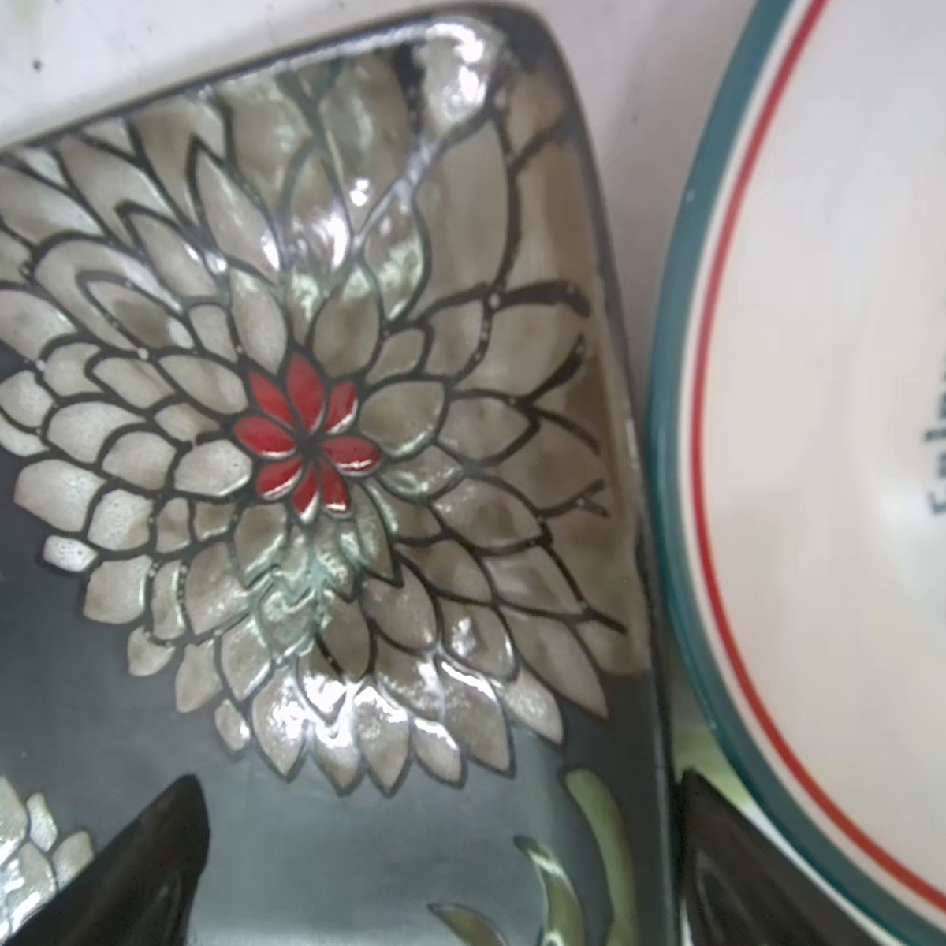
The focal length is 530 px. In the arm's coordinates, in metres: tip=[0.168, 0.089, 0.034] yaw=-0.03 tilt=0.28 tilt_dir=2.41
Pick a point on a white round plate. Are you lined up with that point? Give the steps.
White round plate: pixel (932, 376)
Going straight down, the gripper lands at: (448, 732)
Offset right in the picture: about 0.073 m
Offset up in the picture: about 0.069 m
Picture right, in the arm's axes = (cos(yaw), sin(yaw)) = (cos(-0.03), sin(-0.03)) = (1.000, -0.030)
Picture up, in the arm's axes = (-sin(yaw), cos(yaw)) = (0.030, 1.000)
Move = offset right * picture right + offset up * picture up = 0.073 * (1.000, -0.030) + 0.069 * (0.030, 1.000) = (0.075, 0.067) m
Goal = tip + move = (0.168, 0.089) + (0.075, 0.067) = (0.243, 0.156) m
Length of the move = sqrt(0.075^2 + 0.067^2) = 0.101 m
Lined up (within 0.02 m)? 0.101 >= 0.02, so no
